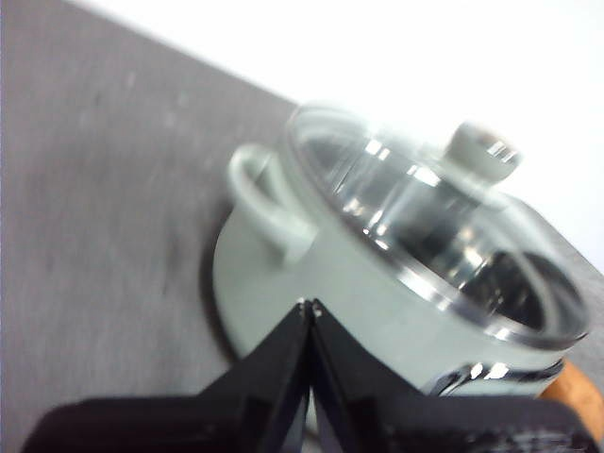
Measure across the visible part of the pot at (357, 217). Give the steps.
True size ≈ 26.4 cm
Opposite edges: (222, 230), (565, 273)
Size in pixels = sqrt((565 - 222)^2 + (273 - 230)^2) = 346 px
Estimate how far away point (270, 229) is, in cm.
21.6
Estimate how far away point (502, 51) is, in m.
0.81
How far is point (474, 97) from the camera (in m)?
0.87
